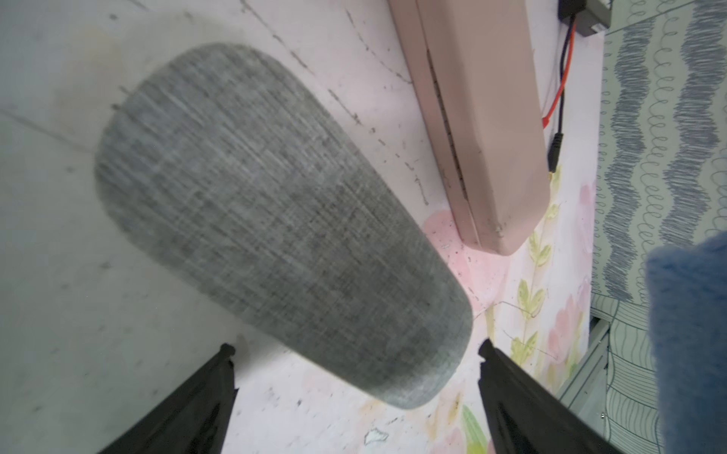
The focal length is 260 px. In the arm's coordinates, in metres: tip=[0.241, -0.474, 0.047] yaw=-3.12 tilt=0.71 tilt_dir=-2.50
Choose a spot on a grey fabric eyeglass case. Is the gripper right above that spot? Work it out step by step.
Grey fabric eyeglass case: at (238, 186)
Spot straight below the gripper: (321, 330)
Gap right in the image ≈ -0.040 m
Gap up in the image ≈ 0.062 m
Image right, in the arm's axes = (cos(yaw), sin(yaw)) = (cos(-3.12), sin(-3.12)) = (-1.000, -0.022)
Image up, in the arm's axes = (-sin(yaw), cos(yaw)) = (0.022, -1.000)
Move = gap right · image right + gap up · image up = -0.040 · (-1.000, -0.022) + 0.062 · (0.022, -1.000) = (0.041, -0.061) m
Target = tip + move = (0.241, -0.474) + (0.041, -0.061) = (0.282, -0.535) m
Distance to move = √(0.041² + (-0.061)²) = 0.073 m
Lined up (within 0.02 m)? 0.073 ≥ 0.02, so no
